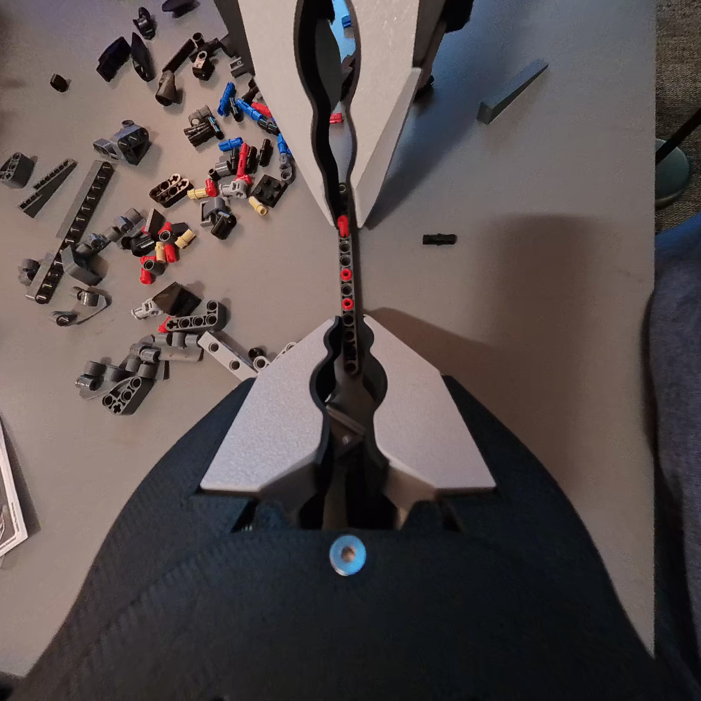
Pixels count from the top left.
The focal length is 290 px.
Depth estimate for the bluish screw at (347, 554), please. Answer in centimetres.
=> 5.2 centimetres
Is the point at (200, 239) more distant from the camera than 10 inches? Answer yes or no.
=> no
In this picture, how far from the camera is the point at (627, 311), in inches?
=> 5.3 inches
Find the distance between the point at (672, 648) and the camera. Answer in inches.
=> 4.4 inches
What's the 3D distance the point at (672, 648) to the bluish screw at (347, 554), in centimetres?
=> 15.6 centimetres
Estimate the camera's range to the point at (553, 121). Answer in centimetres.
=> 15.9 centimetres
